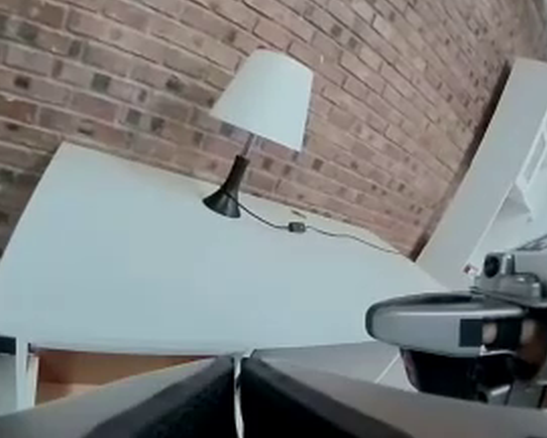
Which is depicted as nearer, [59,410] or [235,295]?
[59,410]

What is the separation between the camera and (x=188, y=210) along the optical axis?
0.62m

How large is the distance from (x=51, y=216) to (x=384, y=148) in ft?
3.88

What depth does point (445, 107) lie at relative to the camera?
1.30m

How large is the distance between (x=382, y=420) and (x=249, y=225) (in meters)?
0.66

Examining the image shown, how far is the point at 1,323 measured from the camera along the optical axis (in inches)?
7.65

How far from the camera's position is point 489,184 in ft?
4.69

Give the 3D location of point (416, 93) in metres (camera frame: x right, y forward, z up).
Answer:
(0.600, 1.168, 0.508)

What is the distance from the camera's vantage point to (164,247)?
0.45m

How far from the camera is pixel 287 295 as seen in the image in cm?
49.9

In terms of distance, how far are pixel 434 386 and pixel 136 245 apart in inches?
15.60

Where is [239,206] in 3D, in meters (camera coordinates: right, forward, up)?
(-0.090, 0.801, 0.032)

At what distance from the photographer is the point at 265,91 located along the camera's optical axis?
0.57m

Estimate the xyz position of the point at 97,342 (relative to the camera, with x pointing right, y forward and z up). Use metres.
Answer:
(-0.161, 0.246, -0.118)

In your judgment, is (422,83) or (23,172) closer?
(23,172)

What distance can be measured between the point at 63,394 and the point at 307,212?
0.94 m

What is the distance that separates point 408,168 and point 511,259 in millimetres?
1245

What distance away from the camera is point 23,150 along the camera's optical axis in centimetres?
59.5

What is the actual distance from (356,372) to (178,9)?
1026 mm

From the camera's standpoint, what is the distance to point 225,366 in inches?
4.08

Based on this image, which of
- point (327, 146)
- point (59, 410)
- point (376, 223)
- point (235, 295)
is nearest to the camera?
point (59, 410)

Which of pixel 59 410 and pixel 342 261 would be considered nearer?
pixel 59 410

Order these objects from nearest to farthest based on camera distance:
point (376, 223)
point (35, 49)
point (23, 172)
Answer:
1. point (35, 49)
2. point (23, 172)
3. point (376, 223)
